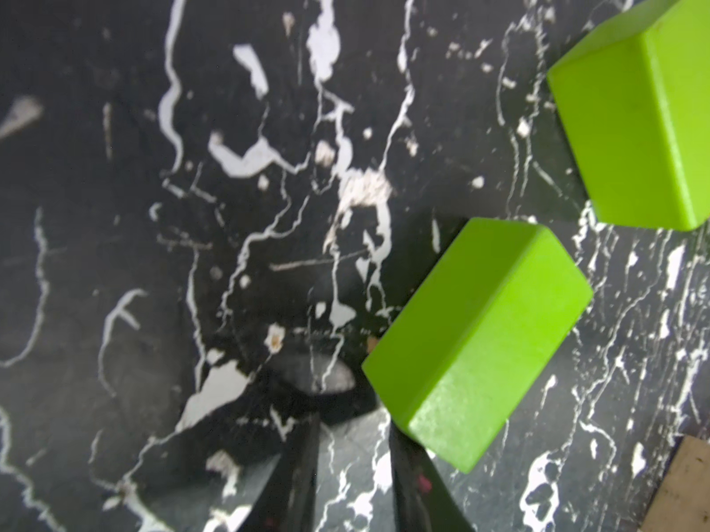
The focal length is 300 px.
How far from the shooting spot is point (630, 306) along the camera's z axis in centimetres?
13.4

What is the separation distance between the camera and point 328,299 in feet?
0.298

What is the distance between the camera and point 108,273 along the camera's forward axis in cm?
7.3

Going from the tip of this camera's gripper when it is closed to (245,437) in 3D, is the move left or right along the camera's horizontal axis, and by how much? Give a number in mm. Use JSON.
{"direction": "left", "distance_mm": 34}

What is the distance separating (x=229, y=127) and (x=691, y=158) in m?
0.128

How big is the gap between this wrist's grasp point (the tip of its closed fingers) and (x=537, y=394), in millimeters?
82

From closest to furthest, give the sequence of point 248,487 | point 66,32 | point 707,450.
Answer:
point 66,32 < point 248,487 < point 707,450

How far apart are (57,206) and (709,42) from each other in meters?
0.167

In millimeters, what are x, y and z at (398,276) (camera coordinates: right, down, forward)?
(14, 3, 97)

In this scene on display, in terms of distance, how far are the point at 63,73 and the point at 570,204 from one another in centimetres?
15.4

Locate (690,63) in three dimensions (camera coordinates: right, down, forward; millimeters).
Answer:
(89, -50, 77)

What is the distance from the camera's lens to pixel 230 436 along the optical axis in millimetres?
90

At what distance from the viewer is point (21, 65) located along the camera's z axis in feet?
0.201

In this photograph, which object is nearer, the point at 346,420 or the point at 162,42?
the point at 162,42

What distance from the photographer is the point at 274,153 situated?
79mm

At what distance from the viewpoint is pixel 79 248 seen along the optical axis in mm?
70

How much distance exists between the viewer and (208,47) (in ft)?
0.230

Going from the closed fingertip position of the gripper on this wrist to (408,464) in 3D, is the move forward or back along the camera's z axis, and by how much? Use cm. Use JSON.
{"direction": "back", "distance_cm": 2.1}

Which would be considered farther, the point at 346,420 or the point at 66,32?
the point at 346,420

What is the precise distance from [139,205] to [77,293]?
0.024 m

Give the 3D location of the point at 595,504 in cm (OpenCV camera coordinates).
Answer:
(12.4, 11.5, 15.5)

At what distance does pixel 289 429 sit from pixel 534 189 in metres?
0.114

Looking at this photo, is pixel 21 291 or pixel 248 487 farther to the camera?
pixel 248 487

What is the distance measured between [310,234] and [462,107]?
0.060 meters

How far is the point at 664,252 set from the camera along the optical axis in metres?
0.134

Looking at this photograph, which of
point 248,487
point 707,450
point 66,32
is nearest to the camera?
point 66,32

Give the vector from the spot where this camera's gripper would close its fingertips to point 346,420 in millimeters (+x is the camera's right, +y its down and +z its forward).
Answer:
(-3, -1, 5)
